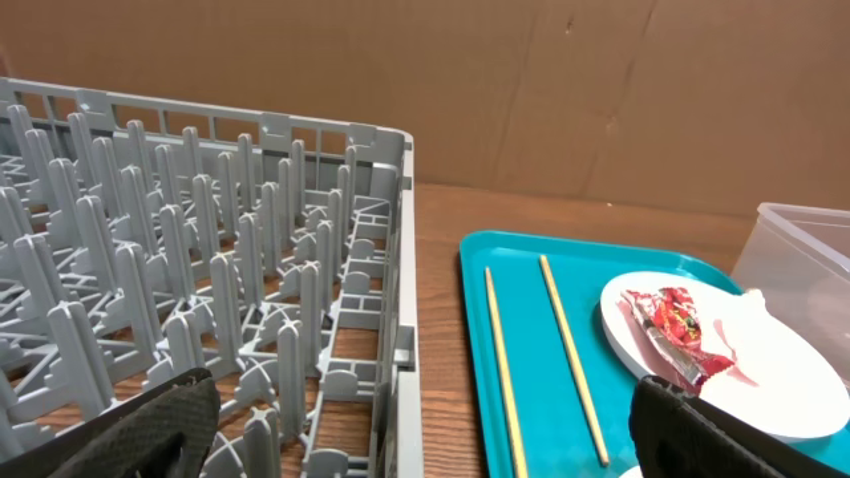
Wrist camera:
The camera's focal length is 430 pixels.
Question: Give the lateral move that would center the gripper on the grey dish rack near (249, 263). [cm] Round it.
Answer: That's 13 centimetres left.

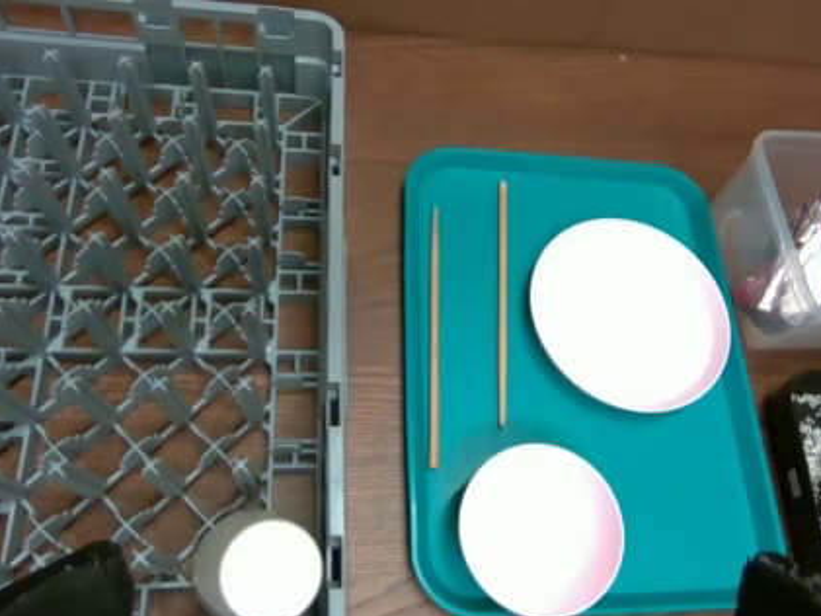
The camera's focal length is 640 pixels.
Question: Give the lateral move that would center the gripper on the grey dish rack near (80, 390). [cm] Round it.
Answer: That's 24 centimetres left.

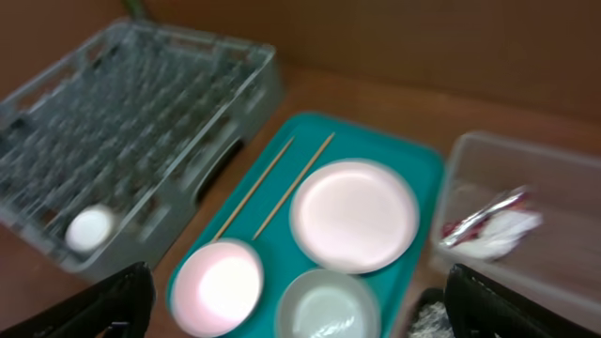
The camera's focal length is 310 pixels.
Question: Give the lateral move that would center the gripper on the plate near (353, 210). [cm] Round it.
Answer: That's 8 centimetres right.

